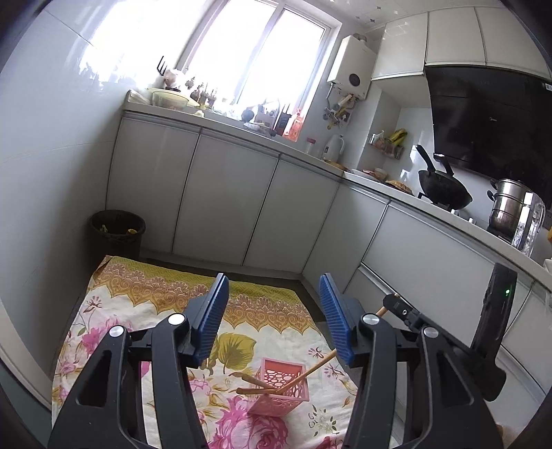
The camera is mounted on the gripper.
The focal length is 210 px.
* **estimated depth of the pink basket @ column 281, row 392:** 251mm
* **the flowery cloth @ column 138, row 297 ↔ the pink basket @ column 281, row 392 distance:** 372mm
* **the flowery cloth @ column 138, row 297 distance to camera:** 401mm
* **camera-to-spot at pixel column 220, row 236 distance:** 1072mm
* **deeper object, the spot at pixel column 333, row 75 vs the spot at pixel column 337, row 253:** the spot at pixel column 333, row 75
